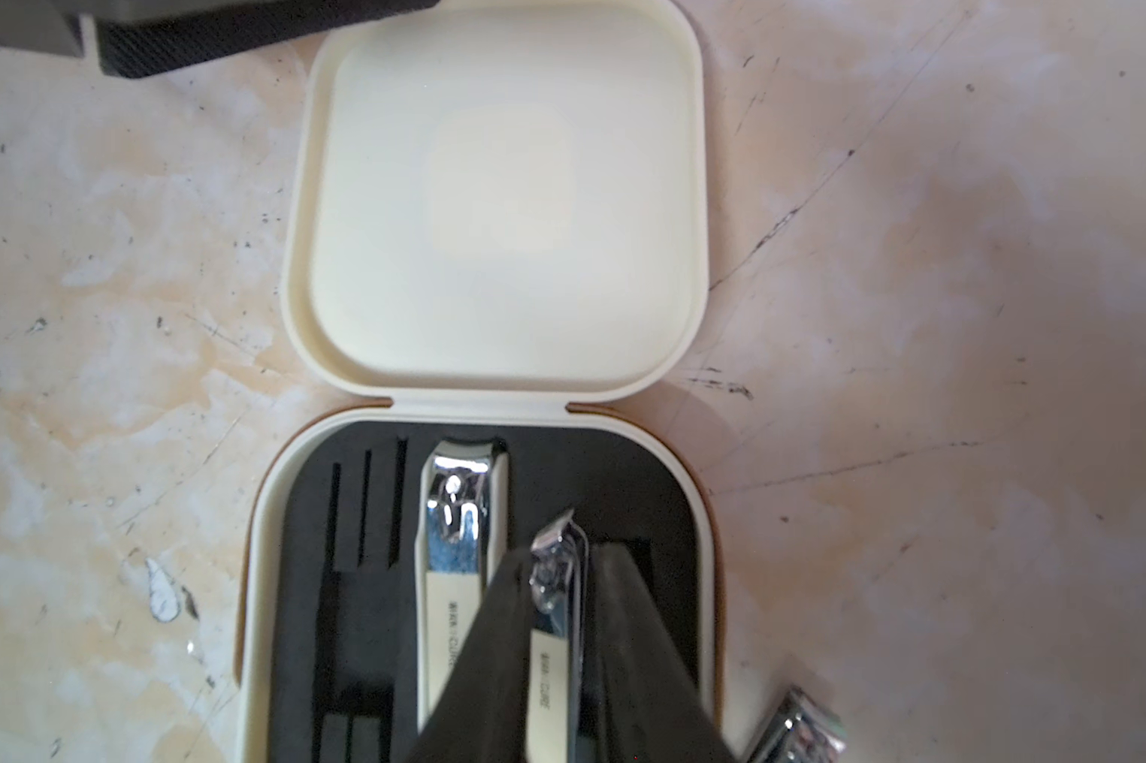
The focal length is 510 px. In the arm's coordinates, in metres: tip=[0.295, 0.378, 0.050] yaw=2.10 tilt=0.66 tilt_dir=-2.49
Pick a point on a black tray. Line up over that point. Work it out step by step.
Black tray: pixel (614, 474)
Spot straight below the gripper: (558, 590)
Gap right in the image ≈ 0.011 m
Gap up in the image ≈ 0.019 m
Image right, in the arm's axes = (cos(yaw), sin(yaw)) = (cos(2.10), sin(2.10)) = (-0.505, 0.863)
Image up, in the arm's axes = (-sin(yaw), cos(yaw)) = (-0.863, -0.505)
Move = gap right × image right + gap up × image up = 0.011 × (-0.505, 0.863) + 0.019 × (-0.863, -0.505) = (-0.022, 0.000) m
Goal = tip + move = (0.295, 0.378) + (-0.022, 0.000) = (0.273, 0.378) m
Length of the move = √((-0.022)² + 0.000²) = 0.022 m
Already lined up (within 0.02 m)? 0.022 ≥ 0.02, so no
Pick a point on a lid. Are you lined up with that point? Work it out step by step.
Lid: pixel (503, 192)
Spot straight below the gripper: (558, 590)
Gap right in the image ≈ -0.018 m
Gap up in the image ≈ 0.086 m
Image right, in the arm's axes = (cos(yaw), sin(yaw)) = (cos(2.10), sin(2.10)) = (-0.505, 0.863)
Image up, in the arm's axes = (-sin(yaw), cos(yaw)) = (-0.863, -0.505)
Move = gap right × image right + gap up × image up = -0.018 × (-0.505, 0.863) + 0.086 × (-0.863, -0.505) = (-0.065, -0.059) m
Goal = tip + move = (0.295, 0.378) + (-0.065, -0.059) = (0.230, 0.319) m
Length of the move = √((-0.065)² + (-0.059)²) = 0.088 m
Lined up (within 0.02 m)? 0.088 ≥ 0.02, so no
